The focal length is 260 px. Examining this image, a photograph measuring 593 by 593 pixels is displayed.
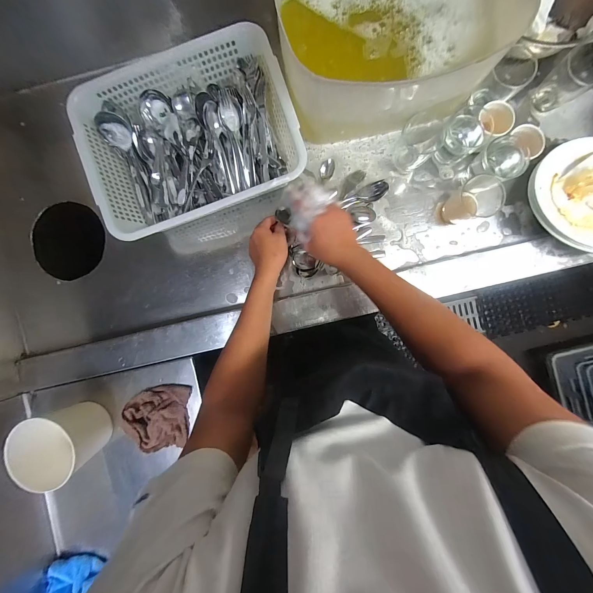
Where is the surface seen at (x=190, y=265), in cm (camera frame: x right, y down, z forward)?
(-23.5, -7.0, 58.4)

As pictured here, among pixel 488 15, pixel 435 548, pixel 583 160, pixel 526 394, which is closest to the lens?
pixel 435 548

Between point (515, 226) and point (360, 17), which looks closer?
point (360, 17)

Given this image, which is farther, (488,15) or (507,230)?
(507,230)

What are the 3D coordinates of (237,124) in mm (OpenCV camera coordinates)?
(-117, -342, 524)

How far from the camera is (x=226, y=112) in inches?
20.23

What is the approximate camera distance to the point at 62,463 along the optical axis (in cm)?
47.4

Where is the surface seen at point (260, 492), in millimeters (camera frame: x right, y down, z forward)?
(-28, 152, 204)

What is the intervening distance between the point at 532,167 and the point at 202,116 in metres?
0.666

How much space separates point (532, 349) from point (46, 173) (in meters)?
2.147

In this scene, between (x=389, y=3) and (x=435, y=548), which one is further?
(x=389, y=3)

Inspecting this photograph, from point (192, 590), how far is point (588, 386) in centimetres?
165.2

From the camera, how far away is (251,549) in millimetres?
171

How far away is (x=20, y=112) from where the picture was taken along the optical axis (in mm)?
684

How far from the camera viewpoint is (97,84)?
0.497 meters

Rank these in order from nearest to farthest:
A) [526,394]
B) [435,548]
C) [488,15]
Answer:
[435,548]
[526,394]
[488,15]

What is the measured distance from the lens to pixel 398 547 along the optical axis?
6.46 inches

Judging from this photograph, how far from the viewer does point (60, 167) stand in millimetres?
772

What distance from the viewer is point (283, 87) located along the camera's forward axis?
0.473 meters

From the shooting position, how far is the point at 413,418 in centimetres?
28.4

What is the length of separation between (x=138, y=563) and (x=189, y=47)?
2.392 ft

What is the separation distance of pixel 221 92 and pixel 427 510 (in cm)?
66.8

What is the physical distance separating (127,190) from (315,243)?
0.421 meters
